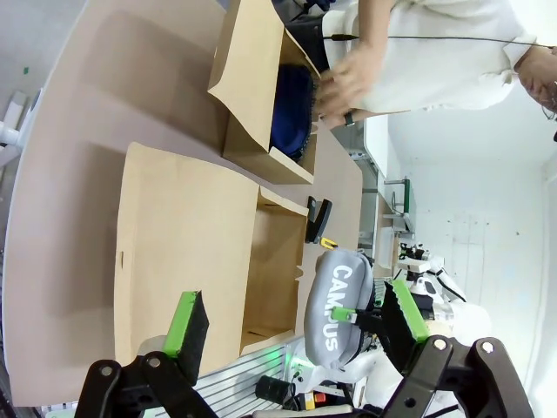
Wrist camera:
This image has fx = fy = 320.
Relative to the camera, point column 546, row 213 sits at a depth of 256.3 cm.
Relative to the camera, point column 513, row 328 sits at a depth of 247.0 cm.
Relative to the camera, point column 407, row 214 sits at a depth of 223.5 cm.
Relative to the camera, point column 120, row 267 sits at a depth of 25.2 cm.
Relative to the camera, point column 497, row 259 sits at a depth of 278.0 cm.
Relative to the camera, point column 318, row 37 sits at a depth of 76.9 cm.
